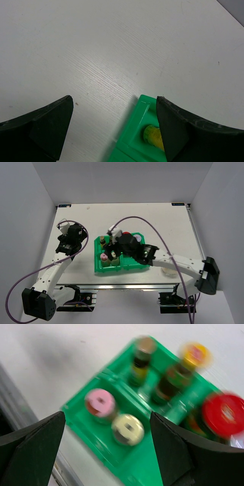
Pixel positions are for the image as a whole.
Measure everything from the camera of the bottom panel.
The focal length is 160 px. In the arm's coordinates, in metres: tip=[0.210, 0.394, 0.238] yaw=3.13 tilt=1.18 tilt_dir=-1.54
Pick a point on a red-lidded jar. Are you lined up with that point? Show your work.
Red-lidded jar: at (223, 414)
Spot straight below the gripper: (115, 427)
Gap right in the picture ~ 0.152 m
Gap up in the picture ~ 0.015 m
Picture right, in the arm's axes = (cos(yaw), sin(yaw)) = (cos(3.13), sin(3.13)) = (-1.000, 0.012)
Picture up, in the arm's axes = (-sin(yaw), cos(yaw)) = (-0.012, -1.000)
Move = gap right * picture right + gap up * picture up = 0.152 * (-1.000, 0.012) + 0.015 * (-0.012, -1.000) = (-0.152, -0.013) m
Goal = tip + move = (0.210, 0.394) + (-0.152, -0.013) = (0.058, 0.381) m
Length of the move = sqrt((-0.152)**2 + (-0.013)**2) = 0.153 m
Lined up (within 0.02 m)? 0.153 >= 0.02, so no
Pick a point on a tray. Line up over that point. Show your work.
Tray: at (146, 471)
Spot straight below the gripper: (115, 427)
Gap right in the picture ~ 0.056 m
Gap up in the picture ~ -0.079 m
Picture right, in the arm's axes = (cos(yaw), sin(yaw)) = (cos(3.13), sin(3.13)) = (-1.000, 0.012)
Picture up, in the arm's axes = (-sin(yaw), cos(yaw)) = (-0.012, -1.000)
Move = gap right * picture right + gap up * picture up = 0.056 * (-1.000, 0.012) + (-0.079) * (-0.012, -1.000) = (-0.055, 0.080) m
Goal = tip + move = (0.210, 0.394) + (-0.055, 0.080) = (0.155, 0.474) m
Length of the move = sqrt((-0.055)**2 + 0.080**2) = 0.097 m
Lined up before the move (within 0.02 m)? 0.097 >= 0.02, so no
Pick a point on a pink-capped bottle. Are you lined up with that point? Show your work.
Pink-capped bottle: at (100, 405)
Spot straight below the gripper: (115, 427)
Gap right in the picture ~ -0.026 m
Gap up in the picture ~ 0.038 m
Picture right, in the arm's axes = (cos(yaw), sin(yaw)) = (cos(3.13), sin(3.13)) = (-1.000, 0.012)
Picture up, in the arm's axes = (-sin(yaw), cos(yaw)) = (-0.012, -1.000)
Move = gap right * picture right + gap up * picture up = -0.026 * (-1.000, 0.012) + 0.038 * (-0.012, -1.000) = (0.026, -0.038) m
Goal = tip + move = (0.210, 0.394) + (0.026, -0.038) = (0.236, 0.356) m
Length of the move = sqrt(0.026**2 + (-0.038)**2) = 0.046 m
Lined up (within 0.02 m)? 0.046 >= 0.02, so no
